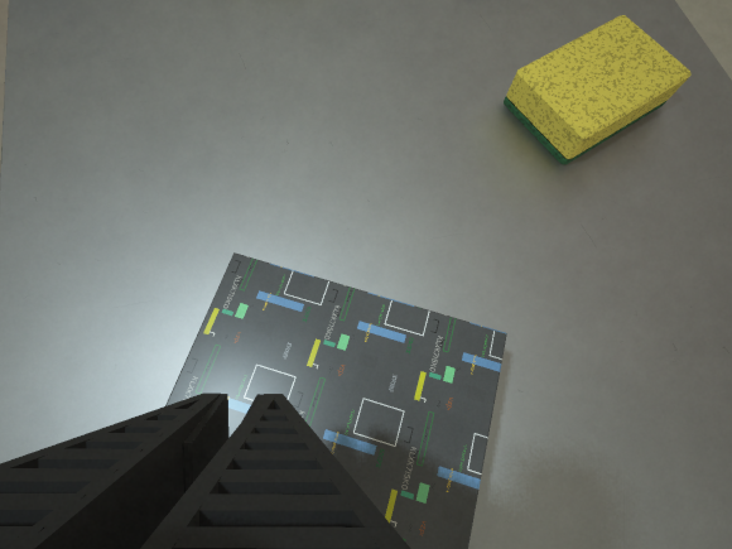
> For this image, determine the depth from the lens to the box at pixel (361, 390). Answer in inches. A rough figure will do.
8 in
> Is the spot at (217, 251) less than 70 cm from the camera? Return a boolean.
true
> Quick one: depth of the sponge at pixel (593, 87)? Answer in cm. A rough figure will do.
30 cm
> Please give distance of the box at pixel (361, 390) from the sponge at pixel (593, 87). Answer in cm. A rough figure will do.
26 cm
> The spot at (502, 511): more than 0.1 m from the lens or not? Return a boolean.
true
